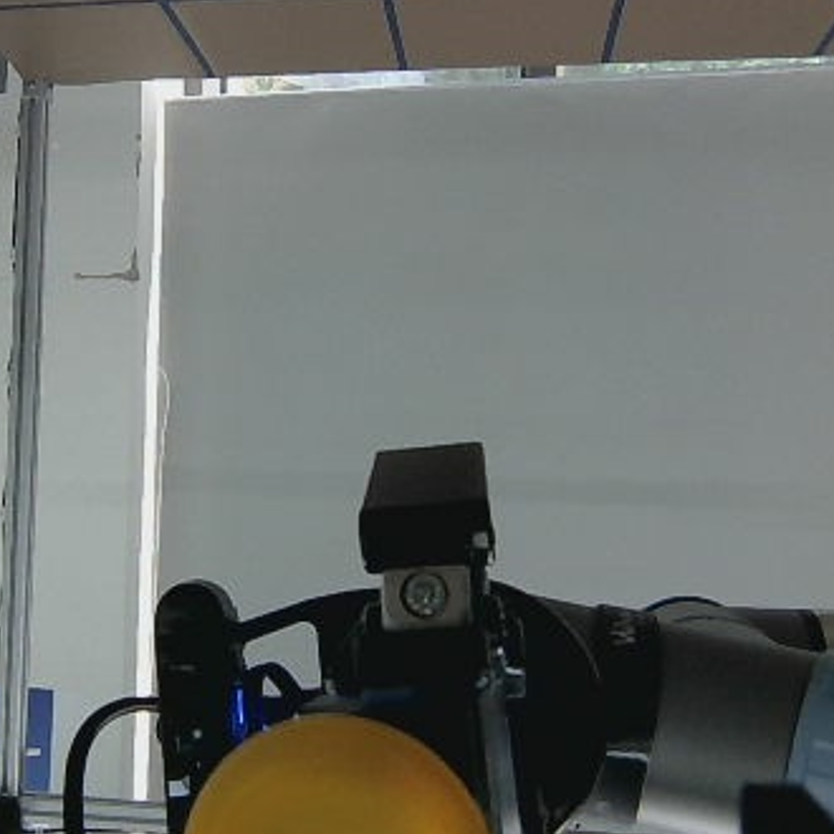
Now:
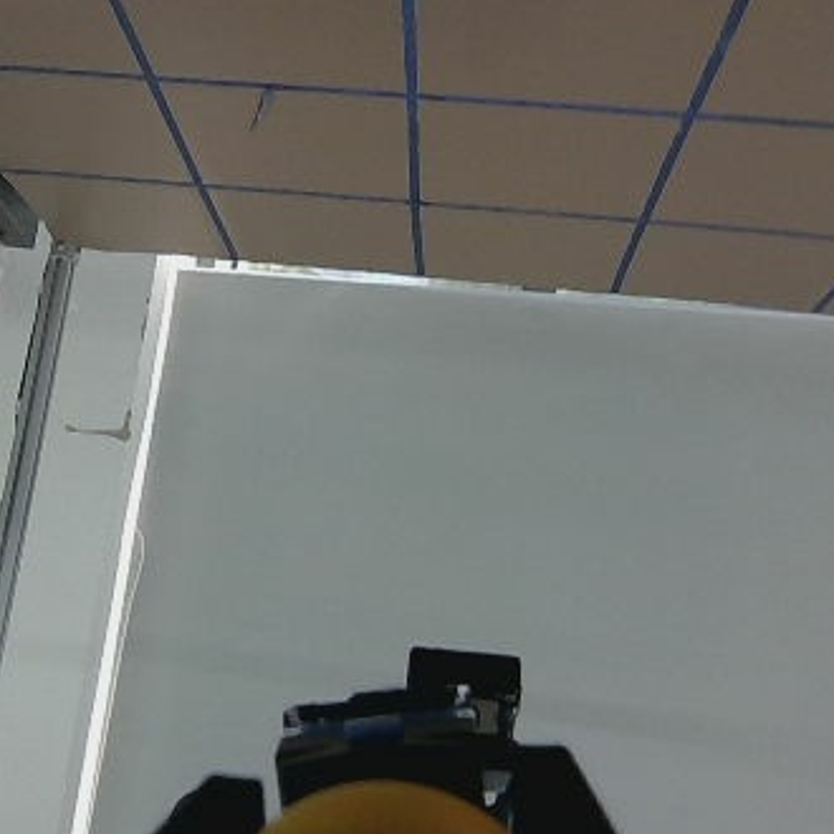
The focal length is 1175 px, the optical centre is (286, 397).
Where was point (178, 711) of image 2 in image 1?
[222, 536]
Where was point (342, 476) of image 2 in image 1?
[356, 289]
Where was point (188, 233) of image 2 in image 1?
[159, 54]
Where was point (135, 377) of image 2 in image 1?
[136, 215]
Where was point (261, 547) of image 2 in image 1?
[283, 369]
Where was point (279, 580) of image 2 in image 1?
[305, 399]
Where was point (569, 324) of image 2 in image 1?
[571, 105]
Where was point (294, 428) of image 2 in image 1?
[302, 247]
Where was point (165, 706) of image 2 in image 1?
[209, 533]
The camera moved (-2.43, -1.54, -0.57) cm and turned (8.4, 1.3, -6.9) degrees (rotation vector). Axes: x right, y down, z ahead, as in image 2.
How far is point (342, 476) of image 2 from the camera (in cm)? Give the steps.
In image 1: (356, 289)
Lens distortion: small
Without the rotation = (356, 289) rotated by (-8.4, -1.3, 6.9) degrees = (331, 469)
Disparity in x = 331 - 342 = -11 px
Pixels from centre = 331 - 286 = 45 px
Depth = (focal length * move right - pixels from centre * move ahead) / disparity = (1175 * (-2.43) - 45 * (-0.57)) / (-11) = (-2855.25 - (-25.65)) / (-11) = -2829.6 / (-11) = 257.2 cm
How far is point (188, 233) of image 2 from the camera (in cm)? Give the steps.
In image 1: (159, 54)
Lens distortion: small
Without the rotation = (159, 54) rotated by (-8.4, -1.3, 6.9) degrees = (167, 220)
Disparity in x = 167 - 188 = -21 px
Pixels from centre = 167 - 286 = -119 px
Depth = (focal length * move right - pixels from centre * move ahead) / disparity = (1175 * (-2.43) - (-119) * (-0.57)) / (-21) = (-2855.25 - 67.83) / (-21) = -2923.08 / (-21) = 139.2 cm
